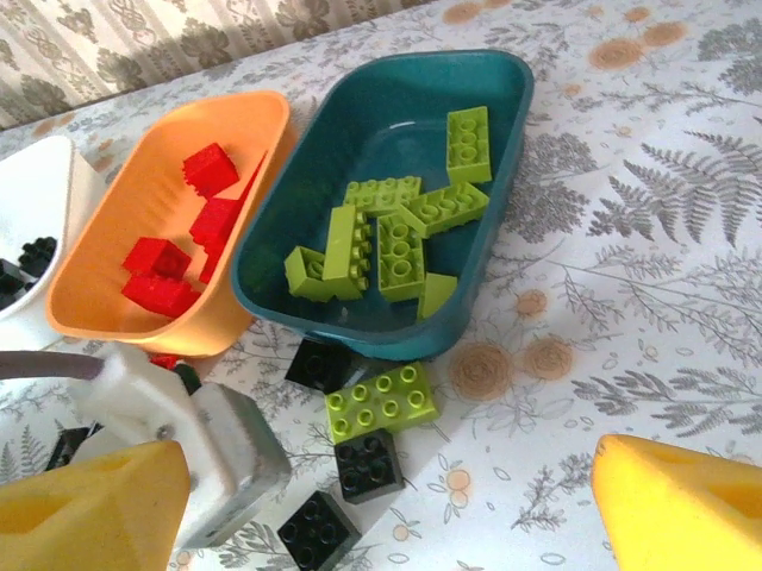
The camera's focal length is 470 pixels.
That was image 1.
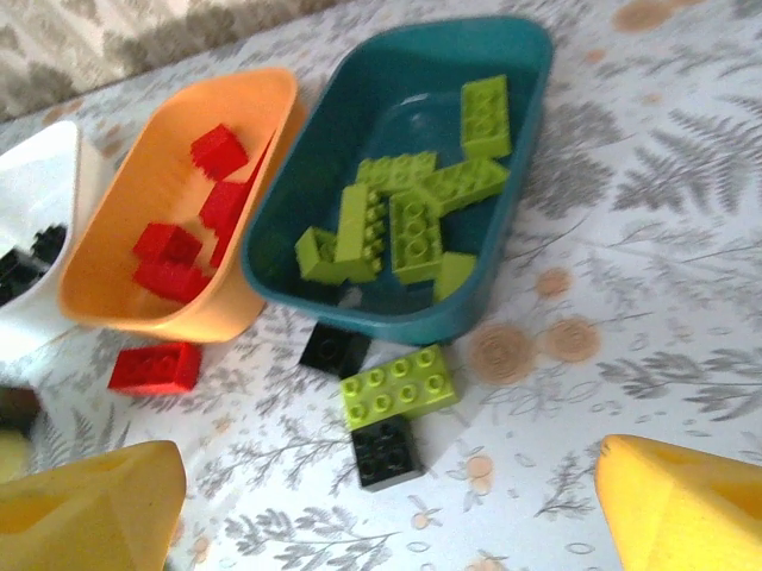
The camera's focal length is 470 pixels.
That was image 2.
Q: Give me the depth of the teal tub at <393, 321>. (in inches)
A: Roughly 9.2in
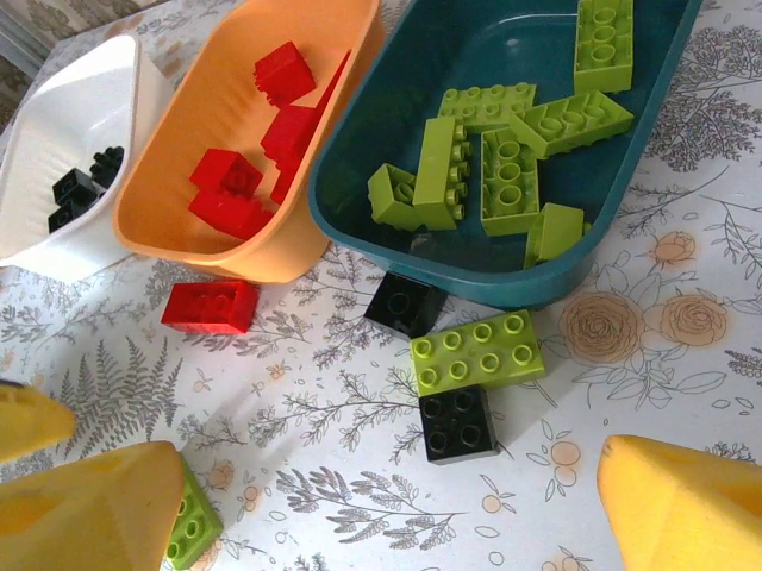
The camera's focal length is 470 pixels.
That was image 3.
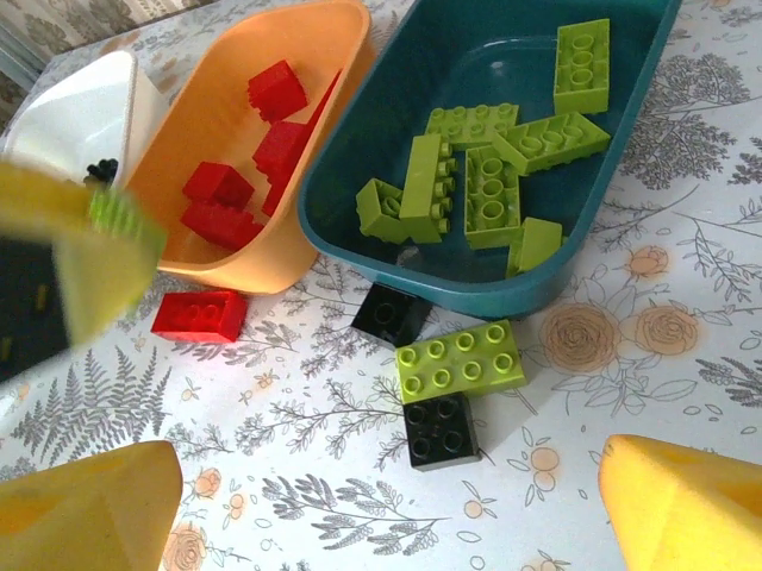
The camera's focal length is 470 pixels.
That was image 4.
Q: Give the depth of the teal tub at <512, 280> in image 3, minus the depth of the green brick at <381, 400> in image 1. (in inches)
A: -3.4in
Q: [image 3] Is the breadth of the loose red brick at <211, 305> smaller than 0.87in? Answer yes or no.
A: No
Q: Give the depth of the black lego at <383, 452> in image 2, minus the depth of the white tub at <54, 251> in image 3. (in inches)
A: -4.5in
